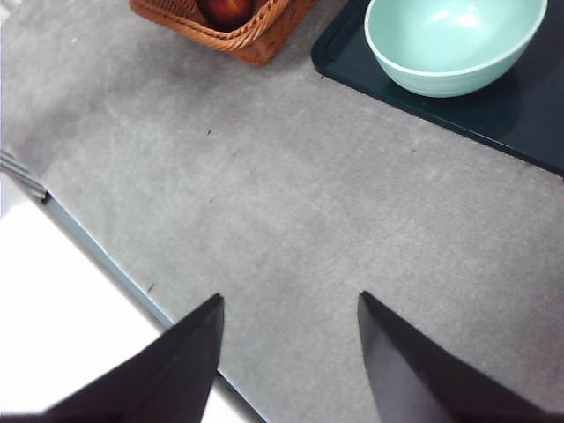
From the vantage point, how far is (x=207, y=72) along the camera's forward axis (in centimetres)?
42.9

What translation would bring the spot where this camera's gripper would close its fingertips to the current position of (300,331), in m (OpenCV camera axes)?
(0.007, 0.059, 0.167)

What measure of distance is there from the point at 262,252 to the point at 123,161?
0.649 ft

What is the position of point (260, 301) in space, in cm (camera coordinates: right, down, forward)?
(-2.2, 7.1, 30.9)

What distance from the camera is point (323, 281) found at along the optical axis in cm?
29.9

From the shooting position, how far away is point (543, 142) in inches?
11.12

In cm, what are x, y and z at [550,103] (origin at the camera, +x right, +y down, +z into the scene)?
(19.2, -7.8, 29.3)

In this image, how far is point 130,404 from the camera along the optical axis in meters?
0.069

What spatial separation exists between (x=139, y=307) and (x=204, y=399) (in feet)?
0.870

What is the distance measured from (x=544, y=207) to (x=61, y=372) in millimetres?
400

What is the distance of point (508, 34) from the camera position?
306 mm

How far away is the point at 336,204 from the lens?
1.049ft

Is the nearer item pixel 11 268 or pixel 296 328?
pixel 296 328

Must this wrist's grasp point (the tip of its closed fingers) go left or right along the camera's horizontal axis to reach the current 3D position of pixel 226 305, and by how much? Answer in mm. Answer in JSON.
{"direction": "left", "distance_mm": 51}

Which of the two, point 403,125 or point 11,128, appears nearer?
point 403,125

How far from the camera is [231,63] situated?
1.390ft

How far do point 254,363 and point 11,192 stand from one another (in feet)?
1.175

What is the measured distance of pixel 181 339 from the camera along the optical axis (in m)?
0.092

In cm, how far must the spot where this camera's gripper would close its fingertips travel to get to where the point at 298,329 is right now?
17.8

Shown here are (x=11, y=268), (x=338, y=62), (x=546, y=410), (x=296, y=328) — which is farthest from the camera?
(x=11, y=268)

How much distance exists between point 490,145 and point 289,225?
0.537 feet

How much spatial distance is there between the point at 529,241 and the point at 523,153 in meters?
0.063

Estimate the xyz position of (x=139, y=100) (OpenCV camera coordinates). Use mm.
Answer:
(-168, -124, 448)

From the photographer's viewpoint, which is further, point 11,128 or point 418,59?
point 11,128

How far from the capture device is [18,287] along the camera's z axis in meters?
0.395

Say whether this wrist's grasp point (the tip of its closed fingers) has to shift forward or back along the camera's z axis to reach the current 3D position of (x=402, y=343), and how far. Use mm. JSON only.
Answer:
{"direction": "back", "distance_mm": 34}

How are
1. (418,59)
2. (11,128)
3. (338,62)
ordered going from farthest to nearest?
(11,128) → (338,62) → (418,59)
